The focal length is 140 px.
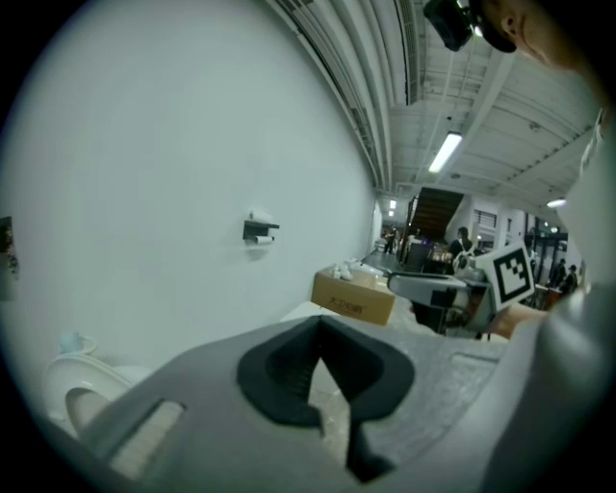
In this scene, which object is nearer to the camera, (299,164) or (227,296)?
(227,296)

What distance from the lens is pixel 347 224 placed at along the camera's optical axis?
7.197 feet

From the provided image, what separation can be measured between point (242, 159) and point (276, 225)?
0.387 meters

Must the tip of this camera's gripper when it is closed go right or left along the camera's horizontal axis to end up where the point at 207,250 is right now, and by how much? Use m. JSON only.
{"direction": "left", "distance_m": 0.472}

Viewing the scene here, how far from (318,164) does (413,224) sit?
419.2 cm

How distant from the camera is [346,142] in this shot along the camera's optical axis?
64.44 inches

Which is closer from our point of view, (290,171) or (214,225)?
(214,225)

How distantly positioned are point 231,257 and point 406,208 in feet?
18.232

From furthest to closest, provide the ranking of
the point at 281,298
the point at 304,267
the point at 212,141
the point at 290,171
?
the point at 304,267, the point at 281,298, the point at 290,171, the point at 212,141

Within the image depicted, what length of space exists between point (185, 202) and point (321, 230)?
119.4cm

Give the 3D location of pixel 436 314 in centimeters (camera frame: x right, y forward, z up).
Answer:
(14.1, 12.6, -8.0)

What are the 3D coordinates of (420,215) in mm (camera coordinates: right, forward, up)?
(3273, 3789, 883)

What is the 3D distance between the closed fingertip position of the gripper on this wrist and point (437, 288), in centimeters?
11.8

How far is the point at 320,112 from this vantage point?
1.038m

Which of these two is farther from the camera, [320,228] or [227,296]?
[320,228]

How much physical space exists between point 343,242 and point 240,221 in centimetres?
168.8

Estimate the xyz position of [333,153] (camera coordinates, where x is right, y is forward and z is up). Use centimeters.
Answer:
(22.3, 139.2, 96.6)

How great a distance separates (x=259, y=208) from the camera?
0.769m

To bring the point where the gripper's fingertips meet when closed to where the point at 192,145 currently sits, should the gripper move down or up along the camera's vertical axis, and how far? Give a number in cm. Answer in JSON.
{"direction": "up", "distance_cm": 43.5}

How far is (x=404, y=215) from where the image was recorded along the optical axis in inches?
185.21

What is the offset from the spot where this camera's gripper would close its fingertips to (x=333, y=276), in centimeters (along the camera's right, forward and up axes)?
(20.4, 132.4, -27.7)

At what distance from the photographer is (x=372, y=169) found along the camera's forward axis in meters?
2.763

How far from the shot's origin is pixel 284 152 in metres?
0.831

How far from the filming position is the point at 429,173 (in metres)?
2.646

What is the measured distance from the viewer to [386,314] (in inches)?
45.65

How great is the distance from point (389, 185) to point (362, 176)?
1570 millimetres

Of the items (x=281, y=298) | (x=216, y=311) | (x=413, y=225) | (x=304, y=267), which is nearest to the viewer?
(x=216, y=311)
